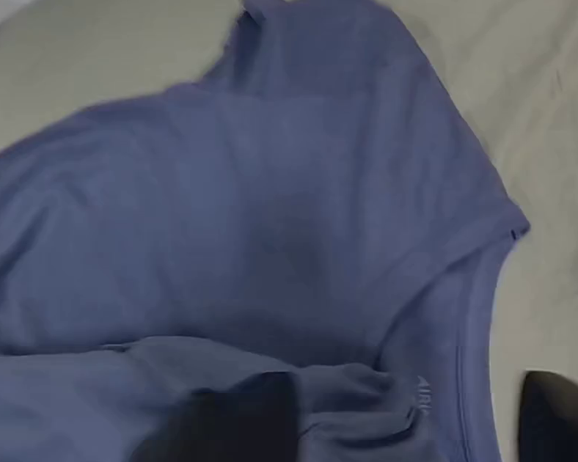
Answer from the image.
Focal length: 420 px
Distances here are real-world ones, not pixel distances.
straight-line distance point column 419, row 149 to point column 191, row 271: 0.17 meters
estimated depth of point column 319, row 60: 0.31 meters
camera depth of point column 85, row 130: 0.40 meters
